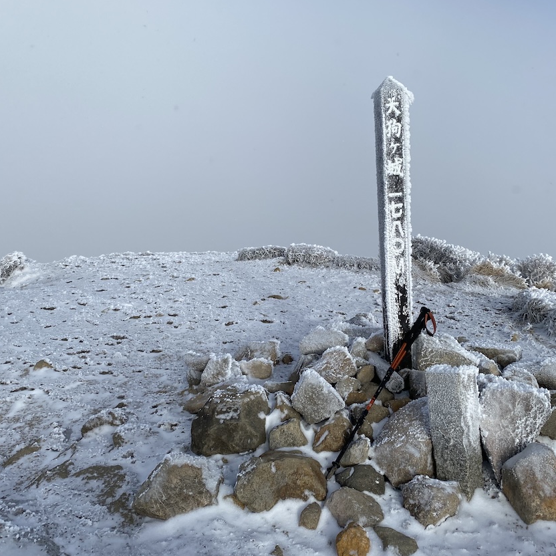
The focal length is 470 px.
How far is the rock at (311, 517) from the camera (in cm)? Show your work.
Opposite edges: (314, 502), (306, 528)
True span ≈ 19.6 cm
Span in the image = sqrt((314 - 306)^2 + (528 - 502)^2) = 27 px
Depth = focal length * true span / span in the image = 470 * 19.6 / 27 = 341.2 cm
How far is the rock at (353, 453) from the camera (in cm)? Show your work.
Opposite edges: (364, 435), (343, 467)
True span ≈ 30.8 cm
Span in the image = sqrt((364 - 343)^2 + (467 - 435)^2) = 38 px
Depth = focal length * true span / span in the image = 470 * 30.8 / 38 = 380.9 cm
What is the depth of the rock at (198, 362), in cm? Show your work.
Opposite edges: (183, 357), (207, 363)
True span ≈ 29.0 cm
Span in the image = sqrt((207 - 183)^2 + (363 - 357)^2) = 25 px
Depth = focal length * true span / span in the image = 470 * 29.0 / 25 = 545.2 cm
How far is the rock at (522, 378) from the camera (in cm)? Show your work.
Opposite edges: (501, 372), (537, 382)
True span ≈ 35.7 cm
Span in the image = sqrt((537 - 501)^2 + (382 - 372)^2) = 37 px
Depth = focal length * true span / span in the image = 470 * 35.7 / 37 = 453.5 cm
